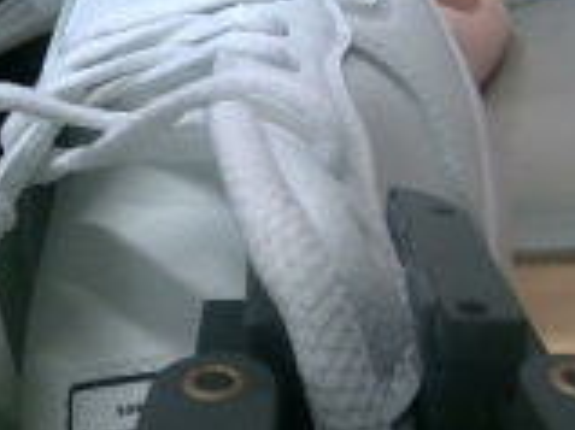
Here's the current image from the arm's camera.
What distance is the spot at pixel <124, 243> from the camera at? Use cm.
13.3 cm
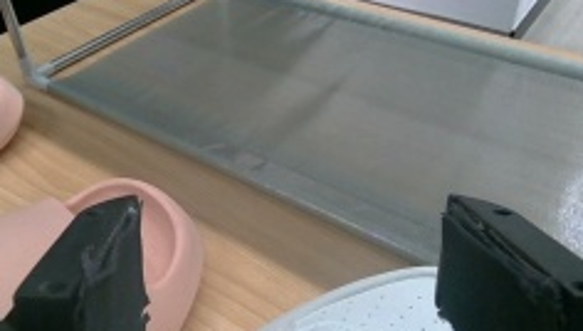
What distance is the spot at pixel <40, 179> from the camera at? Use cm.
36.4 cm
